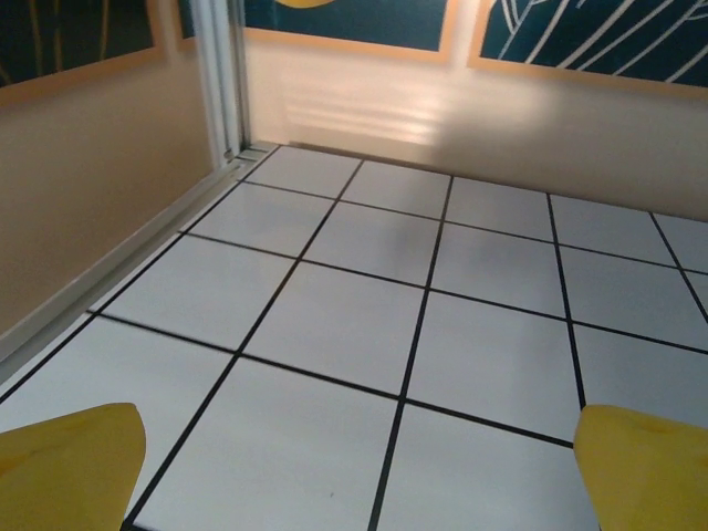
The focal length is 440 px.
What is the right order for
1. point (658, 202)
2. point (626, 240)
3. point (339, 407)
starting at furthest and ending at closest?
1. point (658, 202)
2. point (626, 240)
3. point (339, 407)

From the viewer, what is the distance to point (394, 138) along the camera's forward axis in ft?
1.634

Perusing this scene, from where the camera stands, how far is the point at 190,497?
19.4 centimetres

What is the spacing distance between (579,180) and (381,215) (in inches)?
9.15

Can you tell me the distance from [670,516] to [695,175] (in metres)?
0.490

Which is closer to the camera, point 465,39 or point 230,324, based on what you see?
point 230,324

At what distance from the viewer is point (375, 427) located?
0.747ft

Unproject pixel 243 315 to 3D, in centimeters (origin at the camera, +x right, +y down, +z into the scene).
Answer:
(-7.1, 3.1, 28.7)

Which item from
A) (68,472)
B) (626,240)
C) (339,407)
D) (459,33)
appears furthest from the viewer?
(459,33)

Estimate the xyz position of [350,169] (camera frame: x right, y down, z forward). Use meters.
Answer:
(-0.002, -0.106, 0.472)

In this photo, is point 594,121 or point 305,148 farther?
point 305,148

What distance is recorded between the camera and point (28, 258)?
311 millimetres

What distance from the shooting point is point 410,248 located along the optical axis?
0.361 metres

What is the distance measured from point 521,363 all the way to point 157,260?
0.265 meters

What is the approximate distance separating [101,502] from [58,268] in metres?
0.314

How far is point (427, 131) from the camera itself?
484 millimetres

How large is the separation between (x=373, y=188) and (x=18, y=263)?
0.984 feet

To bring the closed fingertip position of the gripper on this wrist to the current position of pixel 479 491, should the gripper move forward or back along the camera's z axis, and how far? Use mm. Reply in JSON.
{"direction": "forward", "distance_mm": 110}

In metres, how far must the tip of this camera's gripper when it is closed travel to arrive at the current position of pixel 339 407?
0.149

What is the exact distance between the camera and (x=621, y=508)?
81 millimetres

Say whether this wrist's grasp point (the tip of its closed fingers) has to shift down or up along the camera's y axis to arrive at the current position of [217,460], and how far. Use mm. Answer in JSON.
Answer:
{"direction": "down", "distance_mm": 58}

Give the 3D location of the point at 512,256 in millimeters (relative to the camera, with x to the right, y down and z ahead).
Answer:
(133, -10, 361)

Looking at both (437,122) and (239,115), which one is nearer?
(437,122)

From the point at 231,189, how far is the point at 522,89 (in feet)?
1.005

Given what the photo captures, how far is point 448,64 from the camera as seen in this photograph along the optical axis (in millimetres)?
443

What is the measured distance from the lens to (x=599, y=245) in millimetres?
383

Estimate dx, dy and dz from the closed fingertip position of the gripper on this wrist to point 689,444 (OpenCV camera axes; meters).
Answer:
(0.055, -0.005, -0.021)
